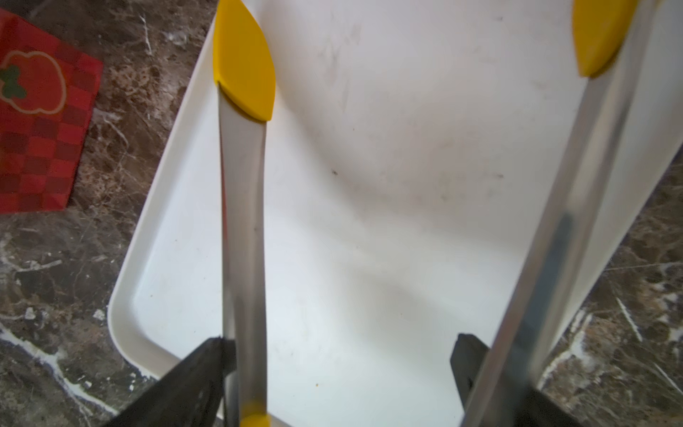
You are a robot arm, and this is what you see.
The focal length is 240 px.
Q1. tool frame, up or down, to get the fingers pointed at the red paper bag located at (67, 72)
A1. Shift up.

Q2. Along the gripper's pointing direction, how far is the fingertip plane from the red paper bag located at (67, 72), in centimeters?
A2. That'd be 10.9 centimeters.

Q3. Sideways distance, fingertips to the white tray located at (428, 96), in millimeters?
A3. Roughly 53 millimeters to the right.

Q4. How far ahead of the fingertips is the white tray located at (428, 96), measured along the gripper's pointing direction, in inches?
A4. About 3.9 inches along the axis.

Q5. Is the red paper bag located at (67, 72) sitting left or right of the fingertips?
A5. Going by the photo, left.

